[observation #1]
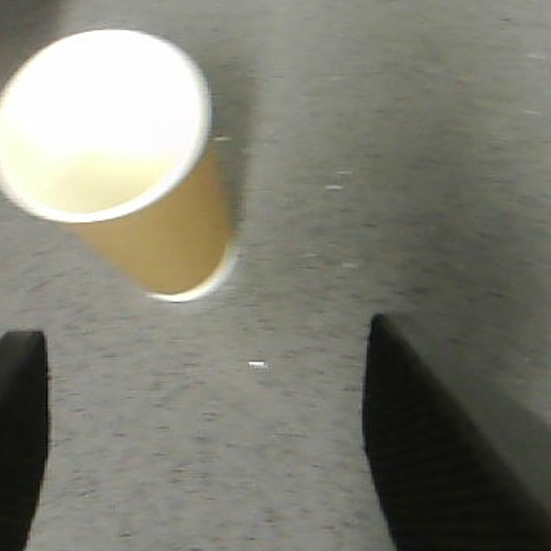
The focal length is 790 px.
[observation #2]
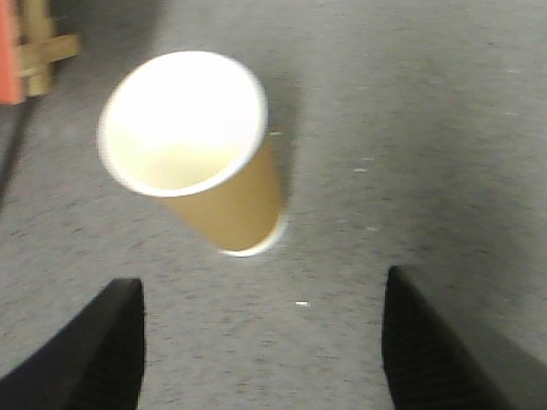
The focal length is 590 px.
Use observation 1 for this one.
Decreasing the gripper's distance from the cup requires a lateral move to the left.
